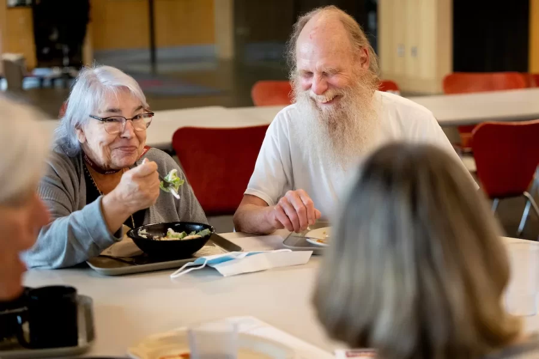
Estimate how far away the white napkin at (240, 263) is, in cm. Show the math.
Endpoints: (170, 274), (312, 252)
Real size ≈ 39.0 cm
Size in pixels = √((312 - 170)² + (274 - 252)²) = 144 px
Focal length ≈ 760 px
Distance from the camera = focal length × real size / size in pixels = 760 × 39.0 / 144 = 205.8 cm
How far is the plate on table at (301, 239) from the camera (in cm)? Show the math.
Endpoints: (282, 245), (323, 245)
Real size ≈ 12.2 cm
Size in pixels = 323 - 282 = 41 px
Distance from the camera = focal length × real size / size in pixels = 760 × 12.2 / 41 = 226.1 cm
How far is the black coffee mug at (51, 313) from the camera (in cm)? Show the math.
Endpoints: (47, 286), (47, 348)
Real size ≈ 12.4 cm
Size in pixels = 348 - 286 = 62 px
Distance from the camera = focal length × real size / size in pixels = 760 × 12.4 / 62 = 152.0 cm
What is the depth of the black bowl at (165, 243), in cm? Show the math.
Endpoints: (126, 233), (213, 233)
Real size ≈ 24.0 cm
Size in pixels = 213 - 126 = 87 px
Distance from the camera = focal length × real size / size in pixels = 760 × 24.0 / 87 = 209.7 cm
